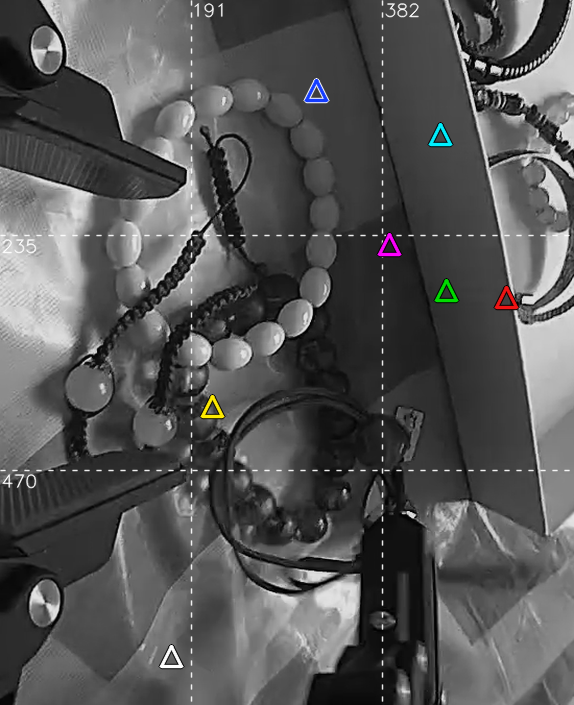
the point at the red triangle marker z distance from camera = 16.1 centimetres
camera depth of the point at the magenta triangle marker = 18.0 centimetres
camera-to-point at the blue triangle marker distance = 15.5 centimetres
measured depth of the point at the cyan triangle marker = 15.0 centimetres
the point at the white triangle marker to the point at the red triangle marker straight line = 13.3 centimetres
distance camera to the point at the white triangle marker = 16.2 centimetres
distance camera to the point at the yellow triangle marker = 16.2 centimetres
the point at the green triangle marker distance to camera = 18.0 centimetres
